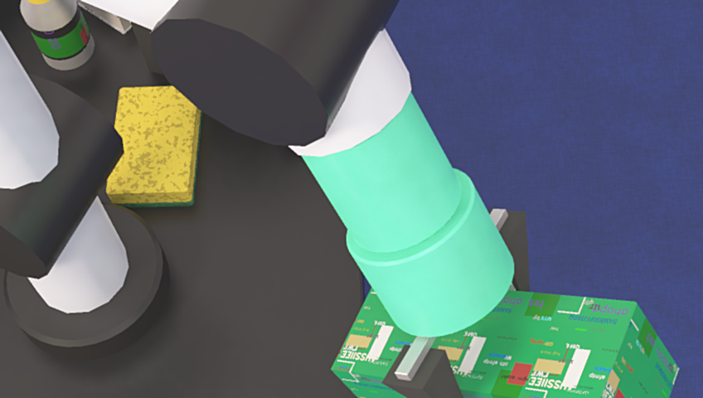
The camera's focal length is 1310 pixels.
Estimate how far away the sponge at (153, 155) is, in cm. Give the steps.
Actual size ≈ 10.8 cm
Edges: (148, 206), (160, 86)
Size in the image = √((160 − 148)² + (206 − 86)²) = 121 px
Depth = focal length × actual size ÷ size in the image = 1310 × 10.8 ÷ 121 = 116.9 cm
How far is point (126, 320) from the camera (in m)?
1.016
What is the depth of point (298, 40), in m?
0.607
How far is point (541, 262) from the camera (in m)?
1.807
